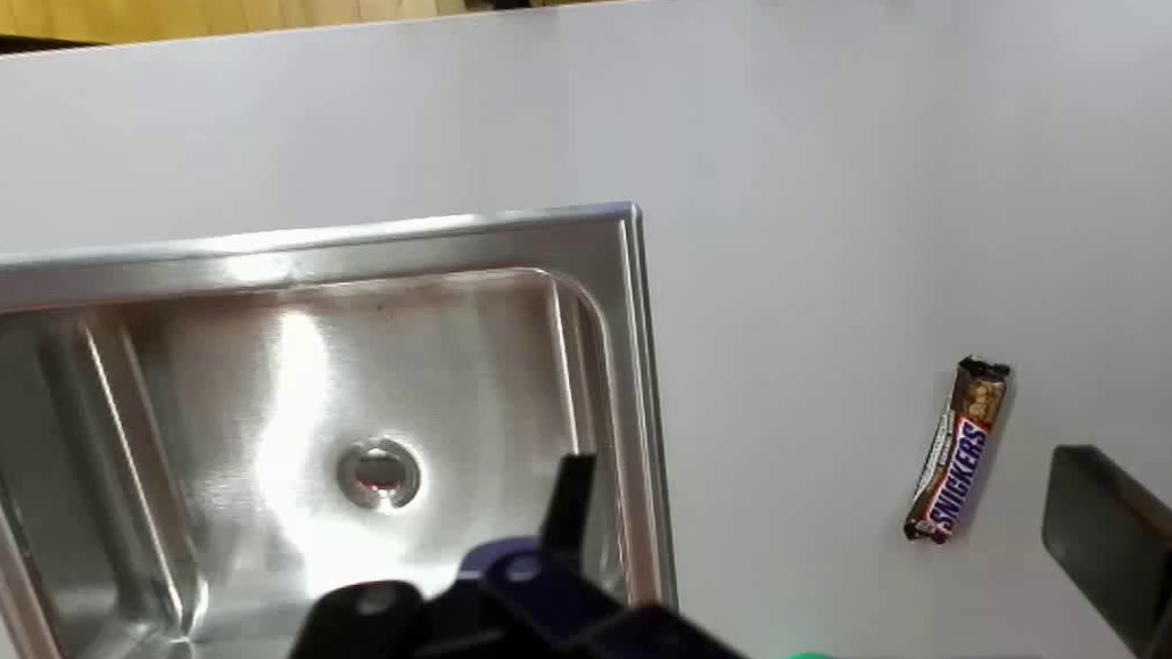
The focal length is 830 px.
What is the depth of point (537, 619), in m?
0.10
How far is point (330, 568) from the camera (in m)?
0.69
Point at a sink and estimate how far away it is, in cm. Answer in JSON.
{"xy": [387, 257], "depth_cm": 51.3}
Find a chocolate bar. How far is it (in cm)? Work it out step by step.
Pixel: (958, 450)
Opposite edges: (928, 536), (987, 363)
Apparent size = √((987 - 928)² + (536 - 363)²) = 183 px
Actual size ≈ 12.2 cm
Distance from the camera = focal length · actual size / apparent size = 830 · 12.2 / 183 = 55.3 cm
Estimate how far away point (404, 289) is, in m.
0.60
